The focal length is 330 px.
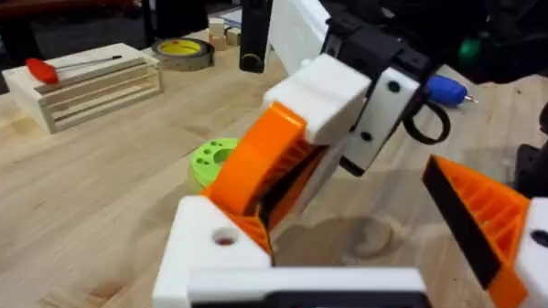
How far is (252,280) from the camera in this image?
10.5cm

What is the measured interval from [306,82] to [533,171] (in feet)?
1.35

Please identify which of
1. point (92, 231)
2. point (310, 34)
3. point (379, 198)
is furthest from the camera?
point (379, 198)

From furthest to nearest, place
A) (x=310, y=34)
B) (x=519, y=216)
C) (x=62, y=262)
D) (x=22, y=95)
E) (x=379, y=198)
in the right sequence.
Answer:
1. (x=22, y=95)
2. (x=379, y=198)
3. (x=62, y=262)
4. (x=310, y=34)
5. (x=519, y=216)

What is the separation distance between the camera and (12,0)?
116.1 centimetres

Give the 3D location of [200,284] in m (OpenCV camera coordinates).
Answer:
(-0.023, 0.041, 0.104)

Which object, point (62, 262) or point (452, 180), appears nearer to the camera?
point (452, 180)

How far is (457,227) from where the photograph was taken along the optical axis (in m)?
0.14

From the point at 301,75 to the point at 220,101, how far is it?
39.9 cm

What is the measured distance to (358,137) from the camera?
0.670ft

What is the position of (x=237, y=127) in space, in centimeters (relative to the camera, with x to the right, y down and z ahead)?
(-5.5, -4.0, 49.9)

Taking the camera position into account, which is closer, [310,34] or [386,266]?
[310,34]

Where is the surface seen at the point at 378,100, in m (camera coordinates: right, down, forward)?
(0.056, -0.029, 0.180)

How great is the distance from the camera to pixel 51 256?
30.6 cm

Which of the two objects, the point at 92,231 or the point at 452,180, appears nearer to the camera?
the point at 452,180

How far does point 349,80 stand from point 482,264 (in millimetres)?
99

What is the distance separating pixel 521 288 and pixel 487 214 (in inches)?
1.32

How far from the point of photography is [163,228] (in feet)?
1.12

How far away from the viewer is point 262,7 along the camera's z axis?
28.4cm

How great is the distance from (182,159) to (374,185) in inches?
9.81

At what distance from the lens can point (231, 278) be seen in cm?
10.5

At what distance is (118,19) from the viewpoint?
3.28 meters

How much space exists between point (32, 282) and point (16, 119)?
28.4cm
